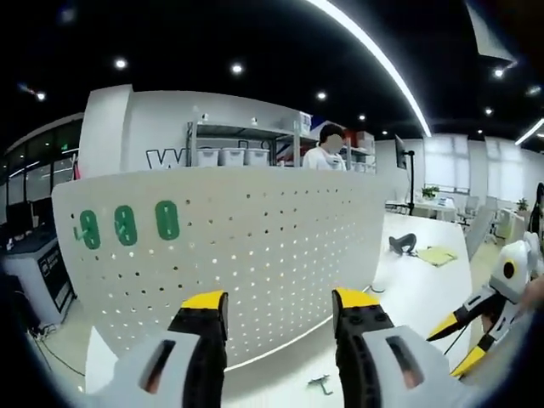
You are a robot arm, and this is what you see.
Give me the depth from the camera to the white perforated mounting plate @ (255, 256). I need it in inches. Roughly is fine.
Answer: Around 10 inches.
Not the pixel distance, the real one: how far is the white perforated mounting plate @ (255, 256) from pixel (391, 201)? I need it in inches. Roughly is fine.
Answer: Around 87 inches.
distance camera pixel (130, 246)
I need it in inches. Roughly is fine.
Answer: Around 6 inches.
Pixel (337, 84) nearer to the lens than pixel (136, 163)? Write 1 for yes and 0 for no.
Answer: 0
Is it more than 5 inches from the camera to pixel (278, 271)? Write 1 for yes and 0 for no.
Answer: 1
